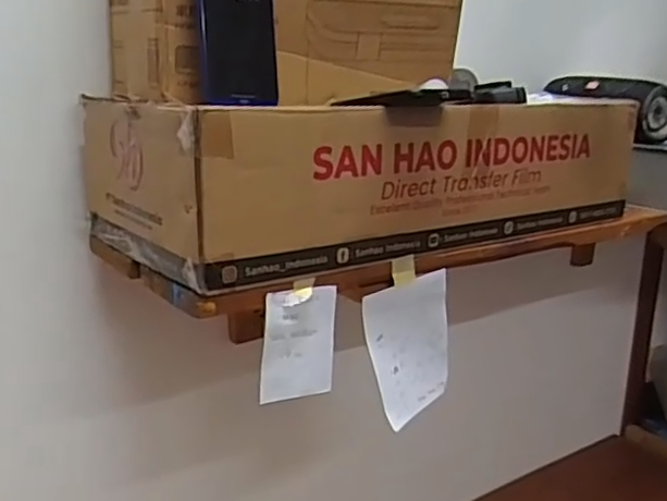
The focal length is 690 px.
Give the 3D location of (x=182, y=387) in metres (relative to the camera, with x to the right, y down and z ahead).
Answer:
(-0.243, 0.219, 1.116)

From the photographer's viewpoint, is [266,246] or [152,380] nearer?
[266,246]

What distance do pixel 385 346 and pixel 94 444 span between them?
588mm

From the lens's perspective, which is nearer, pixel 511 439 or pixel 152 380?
pixel 152 380

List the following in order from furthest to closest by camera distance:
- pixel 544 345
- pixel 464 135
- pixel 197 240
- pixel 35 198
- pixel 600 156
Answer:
pixel 544 345 > pixel 35 198 > pixel 600 156 > pixel 464 135 > pixel 197 240

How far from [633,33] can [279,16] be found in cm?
122.5

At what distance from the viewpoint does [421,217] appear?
71.4cm

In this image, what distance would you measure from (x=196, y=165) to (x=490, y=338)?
4.186 ft

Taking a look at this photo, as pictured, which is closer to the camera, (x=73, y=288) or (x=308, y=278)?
(x=308, y=278)

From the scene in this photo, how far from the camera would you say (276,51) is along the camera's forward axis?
0.698 meters

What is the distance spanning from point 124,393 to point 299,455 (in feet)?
1.074

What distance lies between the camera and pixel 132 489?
3.576ft

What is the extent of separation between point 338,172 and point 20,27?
554 mm

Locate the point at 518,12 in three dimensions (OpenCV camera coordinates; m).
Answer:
(0.481, -0.618, 1.797)

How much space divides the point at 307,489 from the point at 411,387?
55.3 centimetres

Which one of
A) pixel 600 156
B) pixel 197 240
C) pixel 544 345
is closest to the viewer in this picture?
pixel 197 240

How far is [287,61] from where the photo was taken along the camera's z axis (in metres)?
0.711

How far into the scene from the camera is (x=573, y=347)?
1675mm

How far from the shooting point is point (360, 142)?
0.646m

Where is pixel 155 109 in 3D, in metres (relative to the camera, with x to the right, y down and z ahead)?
(-0.155, -0.122, 0.604)

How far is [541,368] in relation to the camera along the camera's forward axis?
1.702 meters

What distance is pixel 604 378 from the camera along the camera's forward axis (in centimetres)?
167.1

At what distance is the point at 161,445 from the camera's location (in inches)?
43.63
